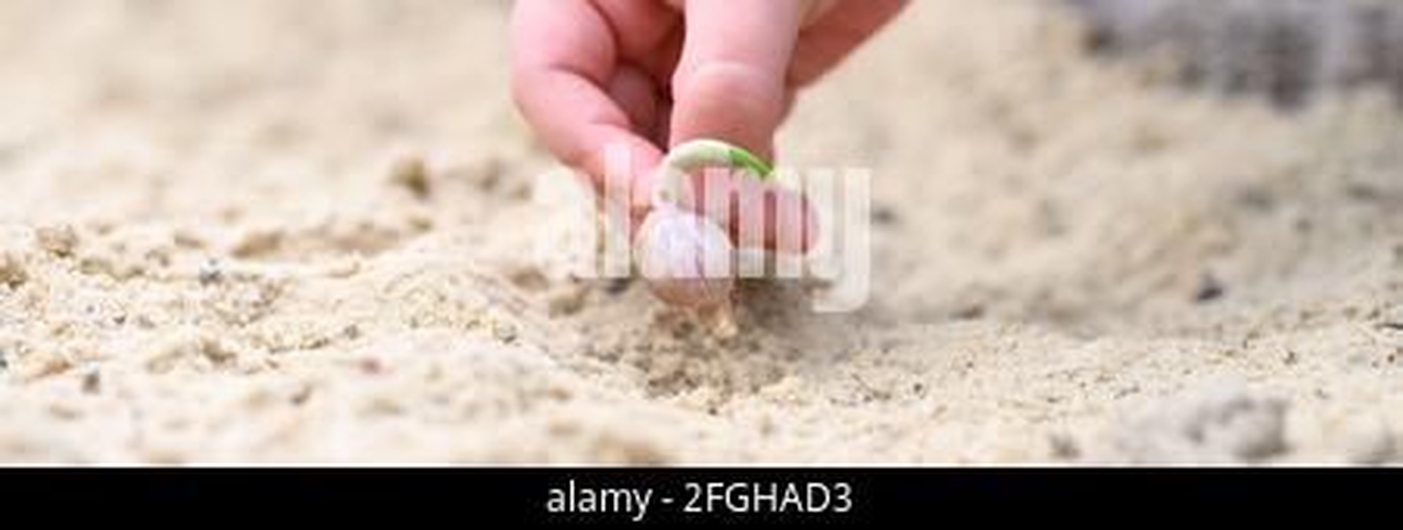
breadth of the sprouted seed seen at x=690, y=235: 13 mm
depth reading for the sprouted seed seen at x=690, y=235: 378 mm
